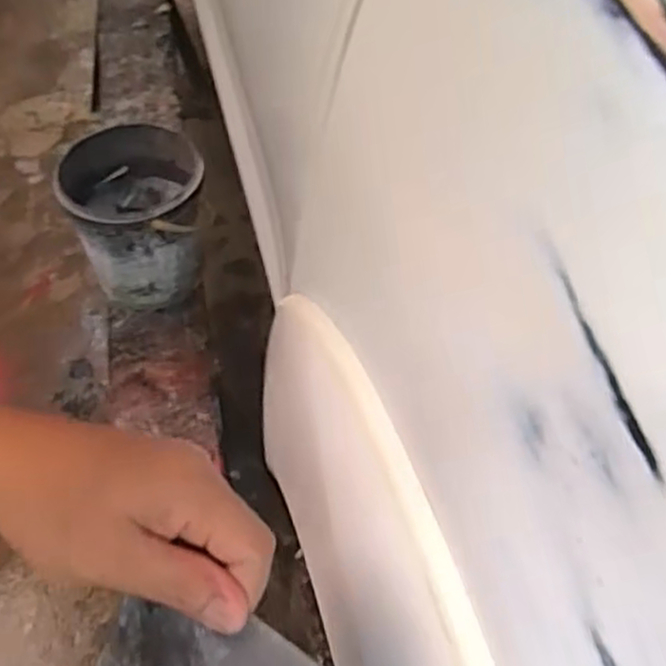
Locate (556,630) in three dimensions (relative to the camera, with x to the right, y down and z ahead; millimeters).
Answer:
(94, 125, 327)

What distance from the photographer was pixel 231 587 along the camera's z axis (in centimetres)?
31.0

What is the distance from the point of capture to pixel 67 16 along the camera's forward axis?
2595 mm

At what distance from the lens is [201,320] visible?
4.333 ft

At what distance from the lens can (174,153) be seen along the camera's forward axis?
127.6 cm

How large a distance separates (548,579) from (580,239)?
0.146 m

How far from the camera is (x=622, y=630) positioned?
29.1cm

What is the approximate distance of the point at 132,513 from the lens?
0.302 metres

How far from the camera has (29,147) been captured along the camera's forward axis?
2221 millimetres

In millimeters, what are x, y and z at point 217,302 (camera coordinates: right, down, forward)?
(-300, -80, 1909)

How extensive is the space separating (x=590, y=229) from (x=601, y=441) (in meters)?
0.084

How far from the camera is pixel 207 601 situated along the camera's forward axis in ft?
1.002

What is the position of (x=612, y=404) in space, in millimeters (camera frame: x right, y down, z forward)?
(106, 27, 292)

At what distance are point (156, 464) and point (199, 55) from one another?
94.40 inches

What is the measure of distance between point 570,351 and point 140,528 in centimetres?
18.9

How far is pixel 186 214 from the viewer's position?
121.4 cm

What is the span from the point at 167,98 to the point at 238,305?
1.718 ft
